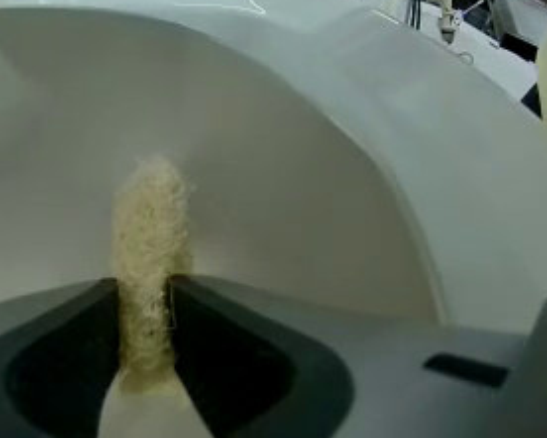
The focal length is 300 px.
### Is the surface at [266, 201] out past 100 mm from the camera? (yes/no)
yes

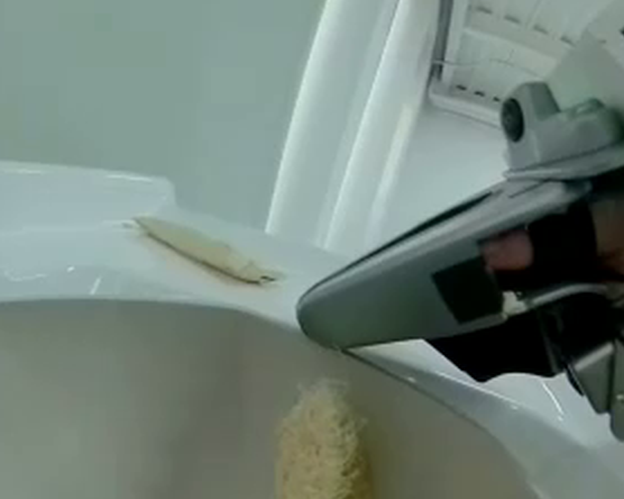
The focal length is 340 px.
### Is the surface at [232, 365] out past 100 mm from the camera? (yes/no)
yes

